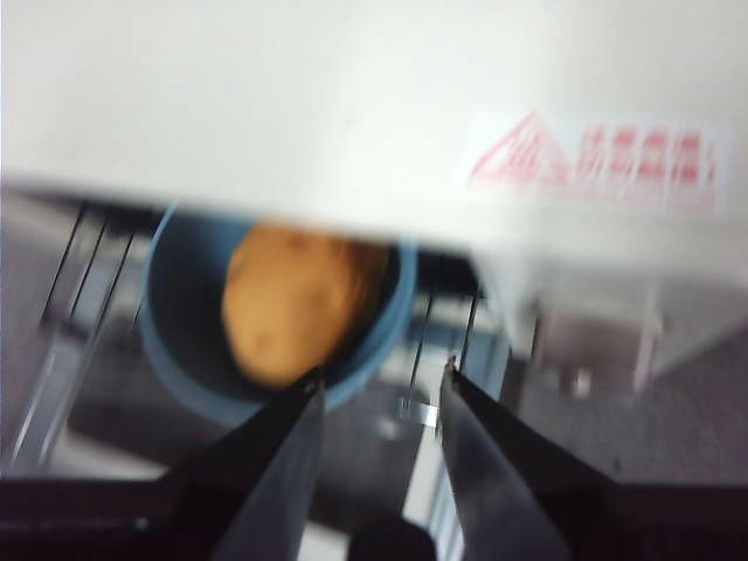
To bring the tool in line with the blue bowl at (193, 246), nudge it left.
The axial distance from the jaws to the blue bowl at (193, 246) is 0.127 metres.
